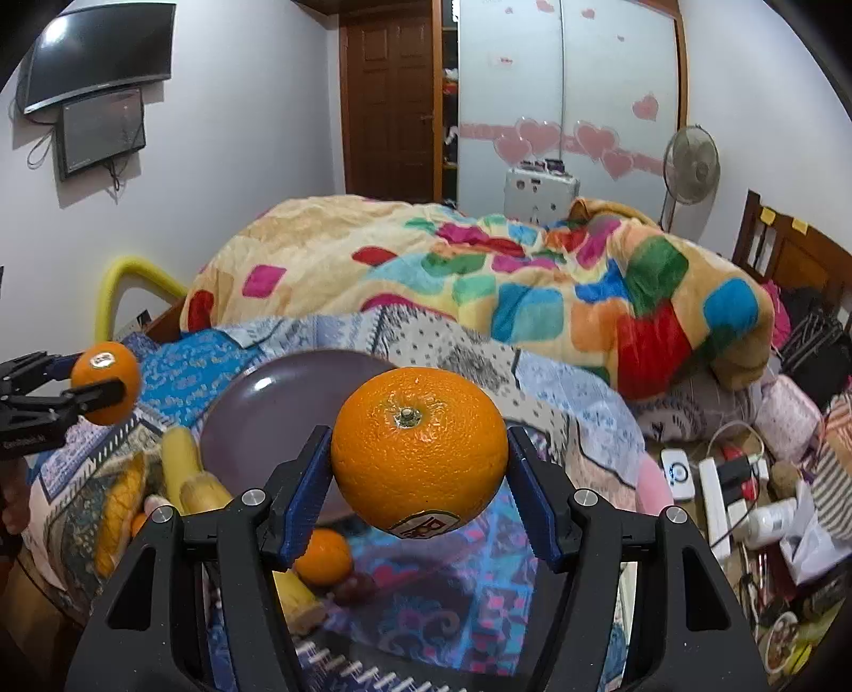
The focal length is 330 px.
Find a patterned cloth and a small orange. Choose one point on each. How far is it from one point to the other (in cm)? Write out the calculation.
Patterned cloth: at (611, 296), depth ≈ 50.5 cm
Small orange: at (418, 438), depth ≈ 9.3 cm
Gap in the image plane ≈ 36.6 cm
Depth gap = 50.5 − 9.3 = 41.2 cm
Total distance = √(gap in the image plane² + depth gap²) = √(36.6² + 41.2²) = 55.1 cm
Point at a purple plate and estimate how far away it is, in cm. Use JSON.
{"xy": [259, 426], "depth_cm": 26.6}
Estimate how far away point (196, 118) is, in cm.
101.9
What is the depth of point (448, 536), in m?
0.19
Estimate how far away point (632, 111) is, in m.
1.21
